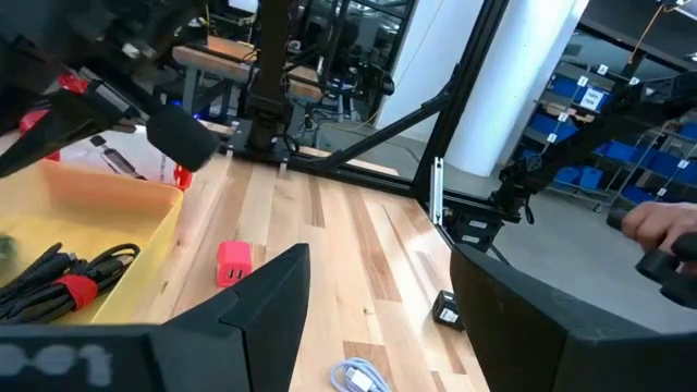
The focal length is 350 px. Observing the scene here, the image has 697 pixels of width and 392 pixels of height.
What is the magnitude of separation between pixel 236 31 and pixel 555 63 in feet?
11.906

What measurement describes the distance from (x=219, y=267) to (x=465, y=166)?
4.252 metres

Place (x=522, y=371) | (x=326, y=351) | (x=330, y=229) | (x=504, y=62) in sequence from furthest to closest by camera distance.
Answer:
1. (x=504, y=62)
2. (x=330, y=229)
3. (x=326, y=351)
4. (x=522, y=371)

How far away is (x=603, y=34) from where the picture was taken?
426.2 centimetres

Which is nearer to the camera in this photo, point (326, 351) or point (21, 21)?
point (21, 21)

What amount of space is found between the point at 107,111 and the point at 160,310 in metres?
0.194

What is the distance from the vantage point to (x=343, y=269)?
1.560 feet

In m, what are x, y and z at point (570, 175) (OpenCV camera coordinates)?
(3.103, -0.334, 4.953)

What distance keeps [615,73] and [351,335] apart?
17.888ft

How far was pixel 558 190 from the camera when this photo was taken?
5128 millimetres

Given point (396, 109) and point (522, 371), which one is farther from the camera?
point (396, 109)

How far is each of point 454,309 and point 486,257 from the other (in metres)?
0.358

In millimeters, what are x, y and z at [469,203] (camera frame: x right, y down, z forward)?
(287, 9, 849)

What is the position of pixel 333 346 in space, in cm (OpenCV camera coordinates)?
(-1.7, 14.6, 35.0)

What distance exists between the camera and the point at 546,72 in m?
4.184

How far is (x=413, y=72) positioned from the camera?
3.997m

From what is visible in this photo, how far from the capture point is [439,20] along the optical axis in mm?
3815

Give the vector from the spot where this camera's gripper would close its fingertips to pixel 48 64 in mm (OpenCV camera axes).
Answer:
(-194, -101, 102)

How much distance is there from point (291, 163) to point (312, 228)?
23.5 centimetres

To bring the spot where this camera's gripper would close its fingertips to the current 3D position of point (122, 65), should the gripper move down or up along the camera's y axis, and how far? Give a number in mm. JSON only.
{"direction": "up", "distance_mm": 102}

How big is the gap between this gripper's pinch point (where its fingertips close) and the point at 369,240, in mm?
470

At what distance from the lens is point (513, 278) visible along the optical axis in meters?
0.080

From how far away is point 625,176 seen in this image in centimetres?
499.5

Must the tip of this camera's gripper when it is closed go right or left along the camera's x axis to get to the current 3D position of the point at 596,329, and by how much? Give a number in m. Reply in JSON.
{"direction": "right", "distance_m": 0.031}

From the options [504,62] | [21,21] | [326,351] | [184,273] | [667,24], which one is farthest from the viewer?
[667,24]

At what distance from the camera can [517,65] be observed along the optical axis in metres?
3.843

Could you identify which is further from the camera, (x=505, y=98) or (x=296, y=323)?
(x=505, y=98)
